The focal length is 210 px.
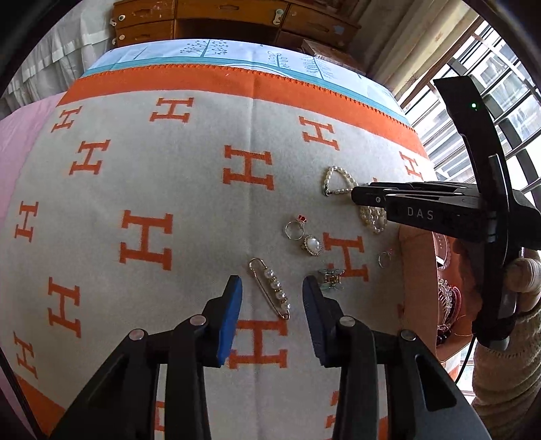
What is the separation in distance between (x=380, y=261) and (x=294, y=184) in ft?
0.38

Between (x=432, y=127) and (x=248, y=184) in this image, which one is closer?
(x=248, y=184)

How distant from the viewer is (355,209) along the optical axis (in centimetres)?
20.1

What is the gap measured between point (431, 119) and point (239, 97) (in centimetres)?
84.8

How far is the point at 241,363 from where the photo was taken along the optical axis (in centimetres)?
13.1

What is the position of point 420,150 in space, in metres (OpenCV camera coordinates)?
(0.288, -0.151, 0.297)

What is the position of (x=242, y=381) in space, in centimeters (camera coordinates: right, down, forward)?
(-2.0, 11.5, 12.6)

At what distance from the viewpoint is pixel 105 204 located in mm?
138

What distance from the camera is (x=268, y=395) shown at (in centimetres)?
12.6

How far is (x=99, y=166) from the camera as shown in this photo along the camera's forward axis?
0.475 ft

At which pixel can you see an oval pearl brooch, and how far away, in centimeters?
(312, 244), 17.3 centimeters

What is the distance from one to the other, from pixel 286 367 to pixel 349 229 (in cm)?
13.5

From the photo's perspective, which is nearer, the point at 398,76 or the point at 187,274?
the point at 187,274

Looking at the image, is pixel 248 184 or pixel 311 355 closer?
pixel 311 355

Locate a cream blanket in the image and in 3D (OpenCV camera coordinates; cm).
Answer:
(189, 210), at (-6.3, -1.5, 15.7)

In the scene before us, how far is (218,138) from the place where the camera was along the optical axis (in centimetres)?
18.6

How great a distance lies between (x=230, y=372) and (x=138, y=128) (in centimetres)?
24.1

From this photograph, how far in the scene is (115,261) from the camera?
0.13 m

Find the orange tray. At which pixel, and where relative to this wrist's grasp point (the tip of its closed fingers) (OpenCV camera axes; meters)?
[414, 271], offset (0.154, 0.009, 0.047)

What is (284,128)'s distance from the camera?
0.695 ft
